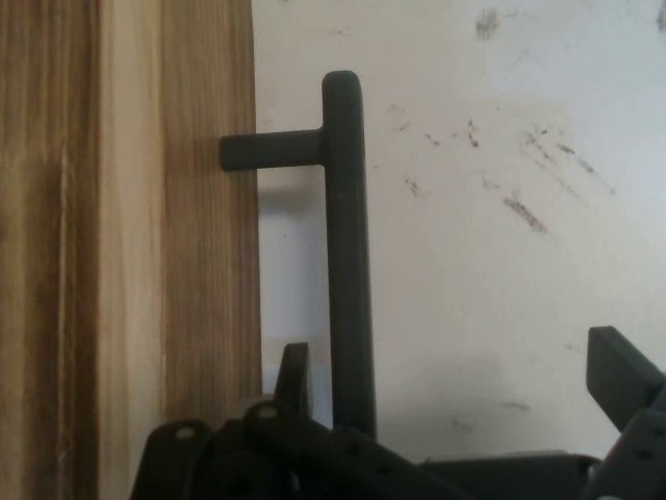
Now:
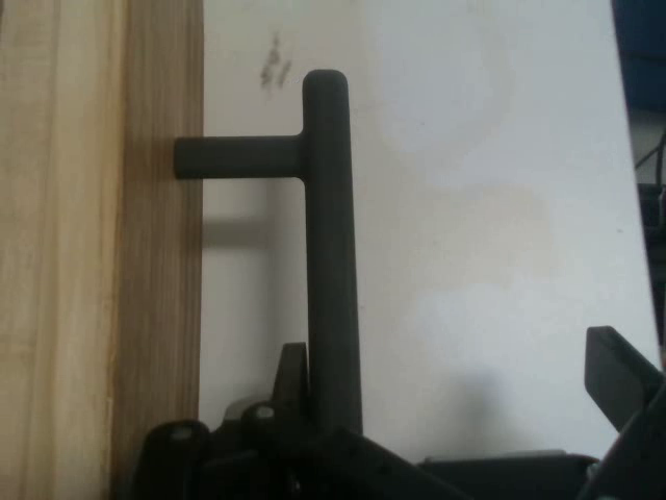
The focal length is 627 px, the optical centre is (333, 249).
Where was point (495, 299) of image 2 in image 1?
out of view
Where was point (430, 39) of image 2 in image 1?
out of view
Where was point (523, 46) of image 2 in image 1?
out of view
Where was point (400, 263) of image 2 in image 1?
out of view
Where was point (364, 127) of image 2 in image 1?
out of view
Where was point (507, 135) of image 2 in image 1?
out of view
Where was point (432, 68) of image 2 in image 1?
out of view
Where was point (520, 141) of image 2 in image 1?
out of view
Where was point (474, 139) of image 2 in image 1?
out of view
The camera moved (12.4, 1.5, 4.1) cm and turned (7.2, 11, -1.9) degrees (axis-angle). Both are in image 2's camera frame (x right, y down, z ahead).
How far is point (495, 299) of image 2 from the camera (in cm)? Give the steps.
Match in image 1: out of view, so can't triangulate
Depth by eye ≈ 26.0 cm
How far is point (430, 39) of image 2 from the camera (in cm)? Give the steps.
Match in image 1: out of view, so can't triangulate
Depth by eye ≈ 28.9 cm
